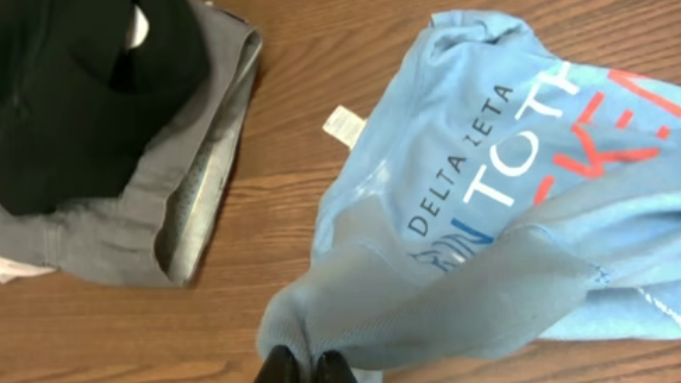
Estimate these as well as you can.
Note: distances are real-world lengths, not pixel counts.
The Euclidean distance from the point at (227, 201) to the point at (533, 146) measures twenty-six centimetres.
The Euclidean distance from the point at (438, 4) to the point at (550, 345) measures twenty-nine centimetres.
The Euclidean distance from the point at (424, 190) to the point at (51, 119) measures twenty-seven centimetres.
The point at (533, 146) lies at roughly thirty-four centimetres from the camera.
